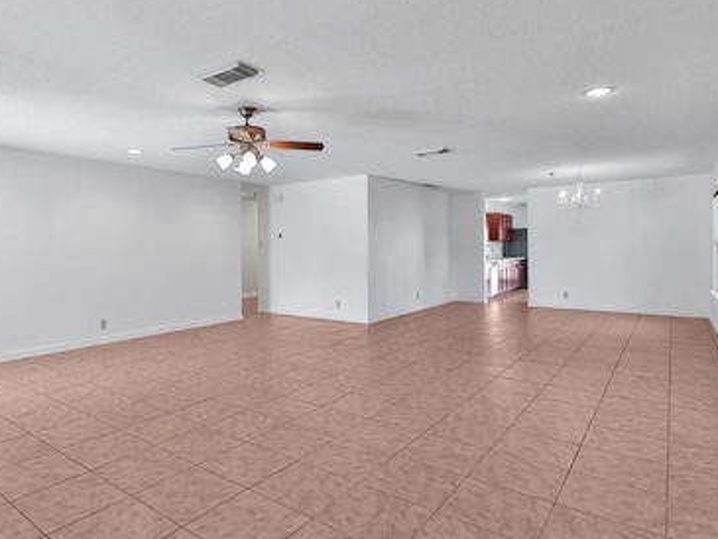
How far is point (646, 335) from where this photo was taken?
754 centimetres

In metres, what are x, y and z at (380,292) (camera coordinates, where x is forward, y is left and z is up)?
(8.50, -0.26, -0.38)

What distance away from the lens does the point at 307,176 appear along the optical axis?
784 cm

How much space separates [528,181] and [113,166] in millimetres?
7039

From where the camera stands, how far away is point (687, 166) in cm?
813

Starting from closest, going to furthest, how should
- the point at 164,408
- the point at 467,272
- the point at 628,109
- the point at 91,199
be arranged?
1. the point at 164,408
2. the point at 628,109
3. the point at 91,199
4. the point at 467,272

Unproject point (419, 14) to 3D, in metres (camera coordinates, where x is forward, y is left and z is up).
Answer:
(2.57, -0.28, 1.31)

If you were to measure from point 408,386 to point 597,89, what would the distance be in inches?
110

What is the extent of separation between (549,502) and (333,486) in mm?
1065

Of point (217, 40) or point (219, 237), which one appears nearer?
point (217, 40)

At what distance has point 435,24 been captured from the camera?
2.70 metres

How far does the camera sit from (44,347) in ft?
17.4

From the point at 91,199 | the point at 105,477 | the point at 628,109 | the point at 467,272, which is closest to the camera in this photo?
the point at 105,477

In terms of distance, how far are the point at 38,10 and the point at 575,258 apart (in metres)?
9.76

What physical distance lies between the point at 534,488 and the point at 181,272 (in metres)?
5.85

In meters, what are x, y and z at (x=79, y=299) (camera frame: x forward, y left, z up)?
(5.71, 3.66, -0.40)

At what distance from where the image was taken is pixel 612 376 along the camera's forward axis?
5.19 meters

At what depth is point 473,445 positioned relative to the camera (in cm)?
327

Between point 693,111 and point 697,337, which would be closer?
point 693,111

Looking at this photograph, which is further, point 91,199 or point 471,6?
point 91,199

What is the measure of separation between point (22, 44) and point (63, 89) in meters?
0.79

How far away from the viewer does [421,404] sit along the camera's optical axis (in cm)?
407

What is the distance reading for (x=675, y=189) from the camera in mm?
9327
